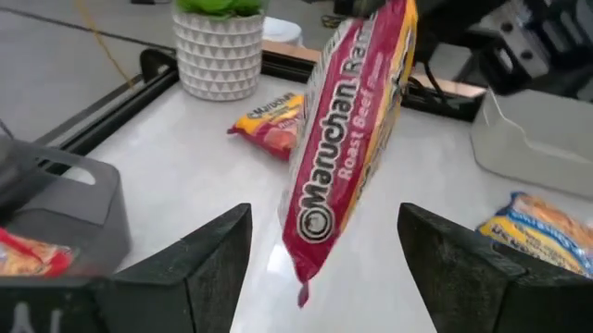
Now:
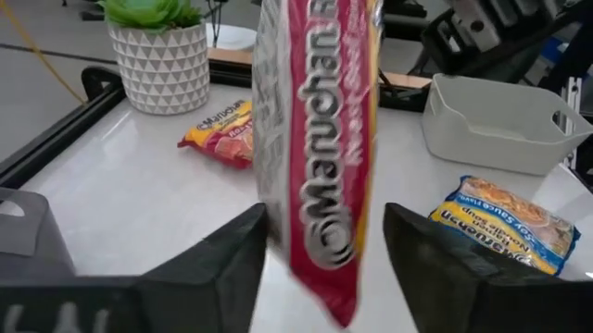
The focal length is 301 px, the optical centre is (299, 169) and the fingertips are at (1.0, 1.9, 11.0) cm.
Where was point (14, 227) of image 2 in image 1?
[84, 194]
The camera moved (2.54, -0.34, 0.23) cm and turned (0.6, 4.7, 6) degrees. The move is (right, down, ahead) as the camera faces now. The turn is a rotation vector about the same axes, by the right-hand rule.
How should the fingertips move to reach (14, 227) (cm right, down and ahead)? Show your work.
In image 1: (84, 194)
Lens distortion: small
Corrected for the turn = (84, 194) rotated by (-0.6, -4.7, -6) degrees = (48, 224)
Parallax in x = 48 − 14 = 34 px
Pixels from centre = 48 − 299 = -251 px
Depth = (focal length × move right − pixels from centre × move ahead) / parallax = (301 × 2.54 − (-251) × 0.23) / 34 = (764.54 − (-57.73)) / 34 = 822.27 / 34 = 24.2 cm
Right of the camera ≈ -23.2 cm
Down from the camera ≈ 4.7 cm
Offset = (right, down, depth) − fingertips = (-23.2, 4.7, 24.2) − (1.0, 1.9, 11.0) = (-24.2, 2.8, 13.2) cm
Between the fingers? no
